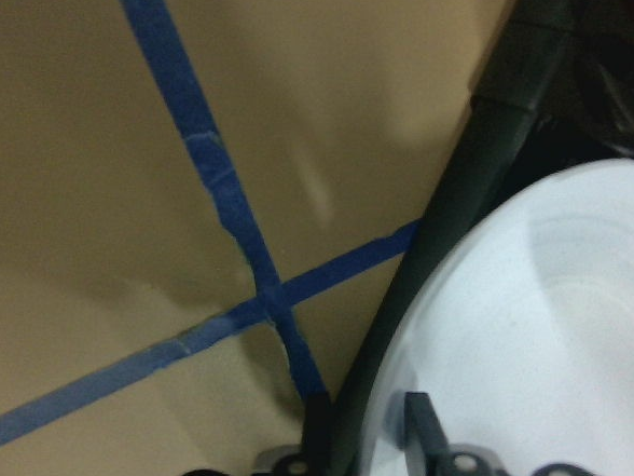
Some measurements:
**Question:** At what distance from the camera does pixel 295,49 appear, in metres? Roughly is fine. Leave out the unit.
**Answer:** 0.14

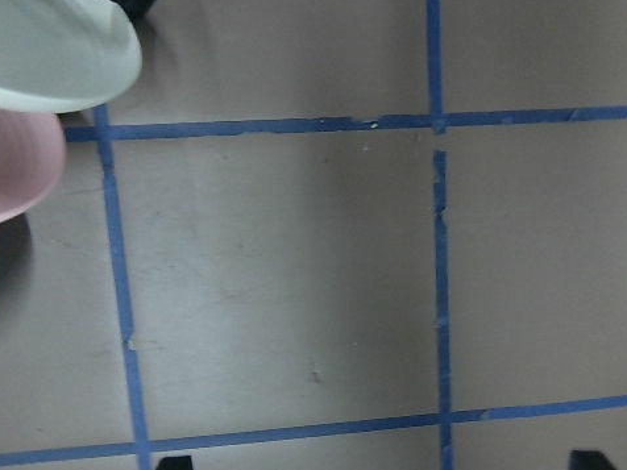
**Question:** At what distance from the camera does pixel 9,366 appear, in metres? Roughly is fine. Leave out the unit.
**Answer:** 0.46

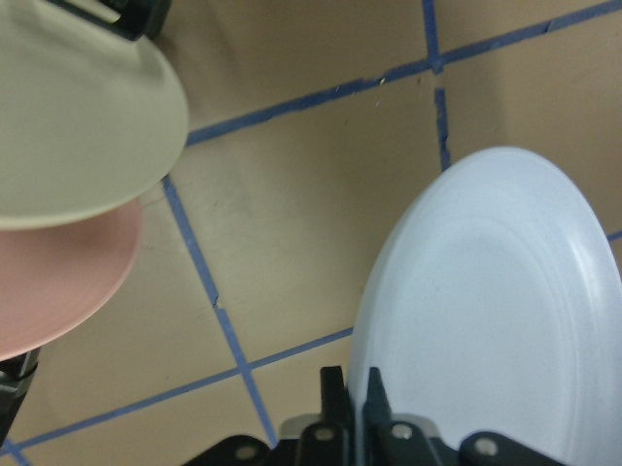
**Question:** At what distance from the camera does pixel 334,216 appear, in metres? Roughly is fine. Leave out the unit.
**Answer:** 0.42

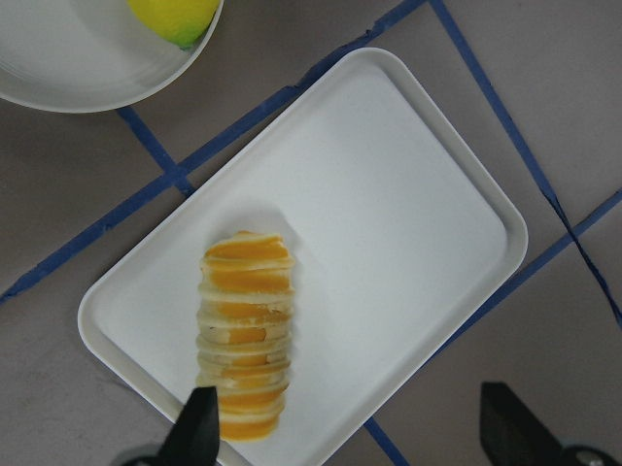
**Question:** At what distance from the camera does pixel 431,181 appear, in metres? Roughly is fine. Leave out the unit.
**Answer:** 0.36

